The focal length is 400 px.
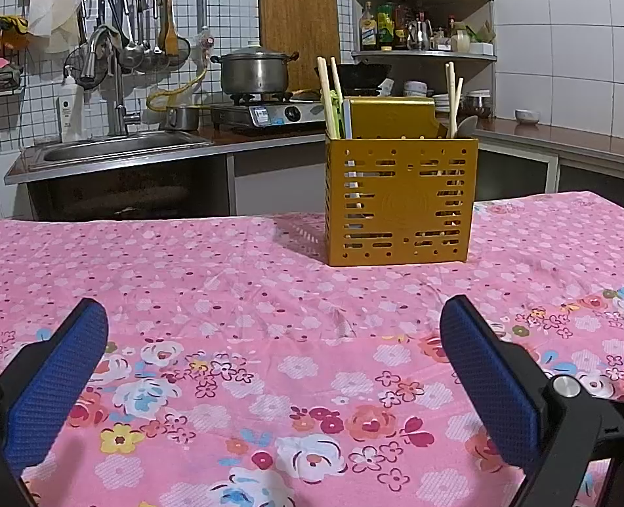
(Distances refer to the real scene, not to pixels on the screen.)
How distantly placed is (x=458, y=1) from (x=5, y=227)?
2.11 meters

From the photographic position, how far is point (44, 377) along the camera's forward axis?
2.84 inches

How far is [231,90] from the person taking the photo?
128.9 cm

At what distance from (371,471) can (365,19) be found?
2058mm

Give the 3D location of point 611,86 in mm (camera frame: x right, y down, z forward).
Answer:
(1339, -644, 1304)

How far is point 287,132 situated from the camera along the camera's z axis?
1.23m

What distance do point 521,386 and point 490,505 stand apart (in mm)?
143

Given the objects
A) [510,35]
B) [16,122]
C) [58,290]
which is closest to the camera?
[58,290]

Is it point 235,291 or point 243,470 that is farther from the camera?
point 235,291

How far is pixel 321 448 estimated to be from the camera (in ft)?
0.67

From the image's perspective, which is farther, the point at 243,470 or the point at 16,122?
the point at 16,122

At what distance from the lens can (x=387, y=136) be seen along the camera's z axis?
43.6 cm

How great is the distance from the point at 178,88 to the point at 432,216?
1356 millimetres

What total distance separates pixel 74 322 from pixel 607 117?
6.444ft

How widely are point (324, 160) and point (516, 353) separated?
1.31 meters

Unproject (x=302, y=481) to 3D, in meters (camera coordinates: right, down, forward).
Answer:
(-0.002, 0.117, 0.183)

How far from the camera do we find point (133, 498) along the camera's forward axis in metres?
0.16

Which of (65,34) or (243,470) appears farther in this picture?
(65,34)

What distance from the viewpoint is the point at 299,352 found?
0.28 metres

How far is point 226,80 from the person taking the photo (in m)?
1.28

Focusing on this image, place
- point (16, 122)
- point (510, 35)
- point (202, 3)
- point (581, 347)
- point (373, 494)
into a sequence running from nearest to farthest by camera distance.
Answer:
1. point (373, 494)
2. point (581, 347)
3. point (16, 122)
4. point (202, 3)
5. point (510, 35)

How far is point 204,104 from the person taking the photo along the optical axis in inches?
58.17

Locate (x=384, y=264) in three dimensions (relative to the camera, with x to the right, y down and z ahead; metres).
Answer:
(0.074, 0.012, 0.416)
